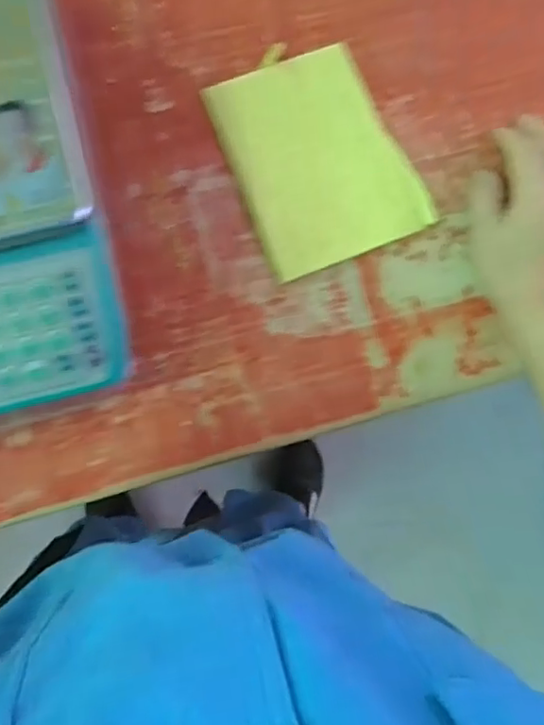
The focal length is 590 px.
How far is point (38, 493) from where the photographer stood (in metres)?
0.41

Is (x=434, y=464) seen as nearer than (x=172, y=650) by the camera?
No

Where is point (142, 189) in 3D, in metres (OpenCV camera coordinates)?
(-0.096, -0.128, 0.423)

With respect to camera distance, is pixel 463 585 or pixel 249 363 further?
pixel 463 585

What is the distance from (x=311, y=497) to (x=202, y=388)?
88.3 centimetres

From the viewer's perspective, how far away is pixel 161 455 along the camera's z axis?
1.328ft

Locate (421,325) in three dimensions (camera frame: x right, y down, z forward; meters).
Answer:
(0.112, -0.029, 0.451)

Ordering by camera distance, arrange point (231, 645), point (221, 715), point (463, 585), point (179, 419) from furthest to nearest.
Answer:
point (463, 585) → point (179, 419) → point (231, 645) → point (221, 715)

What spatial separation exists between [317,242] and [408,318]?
0.286 ft

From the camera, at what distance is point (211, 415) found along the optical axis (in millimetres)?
417

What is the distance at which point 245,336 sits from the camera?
0.43 meters

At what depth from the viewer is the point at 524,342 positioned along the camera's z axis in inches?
16.26

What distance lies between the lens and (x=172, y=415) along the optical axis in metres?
0.41

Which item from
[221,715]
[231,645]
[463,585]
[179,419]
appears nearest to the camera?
[221,715]

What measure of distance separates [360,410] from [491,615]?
0.96 metres

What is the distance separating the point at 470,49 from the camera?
0.46 metres

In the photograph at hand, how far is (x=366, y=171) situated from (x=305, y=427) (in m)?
0.19

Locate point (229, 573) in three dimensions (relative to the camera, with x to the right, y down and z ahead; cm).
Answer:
(-1.8, 8.8, 25.0)

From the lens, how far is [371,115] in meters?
0.44

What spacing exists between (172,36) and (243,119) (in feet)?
0.28

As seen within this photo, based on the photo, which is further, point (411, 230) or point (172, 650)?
point (411, 230)

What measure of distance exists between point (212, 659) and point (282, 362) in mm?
242

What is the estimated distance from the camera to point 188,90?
43.2cm
